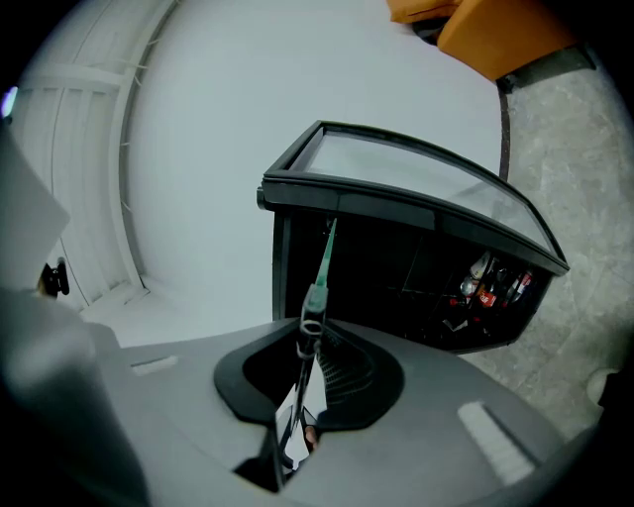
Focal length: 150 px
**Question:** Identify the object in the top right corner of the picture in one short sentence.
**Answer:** It is a piece of orange furniture that looks like a seat.

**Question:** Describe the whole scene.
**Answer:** A wide-angle view looks down on a black fridge-like cabinet with a clear panel framed in black, and a cluster of small red and white items sits inside it. The gripper and its grey housing fill the bottom of the picture. Pale walls or panels are on the left, with a grey floor and orange furniture on the right.

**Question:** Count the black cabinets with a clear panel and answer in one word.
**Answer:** One

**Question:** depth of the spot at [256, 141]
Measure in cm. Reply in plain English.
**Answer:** 55.4 cm from the camera.

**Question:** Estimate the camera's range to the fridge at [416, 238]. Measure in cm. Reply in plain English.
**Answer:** Around 52.0 cm.

